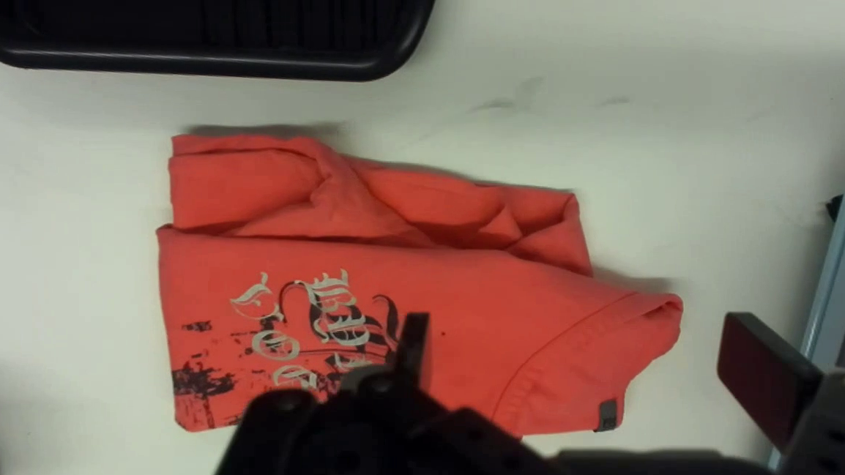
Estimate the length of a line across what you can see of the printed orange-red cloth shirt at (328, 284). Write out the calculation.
Physical size ≈ 26.7 cm
Opposite edges: (160, 282), (619, 288)
Size in the image = √((619 - 160)² + (288 - 282)²) = 459 px
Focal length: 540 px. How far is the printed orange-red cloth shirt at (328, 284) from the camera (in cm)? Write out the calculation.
Depth = focal length · physical size / size in the image = 540 · 26.7 / 459 = 31.4 cm
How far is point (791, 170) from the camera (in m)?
0.33
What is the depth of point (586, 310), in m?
0.31
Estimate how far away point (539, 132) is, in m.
0.32
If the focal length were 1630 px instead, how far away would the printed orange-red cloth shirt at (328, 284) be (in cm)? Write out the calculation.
Depth = focal length · physical size / size in the image = 1630 · 26.7 / 459 = 94.8 cm
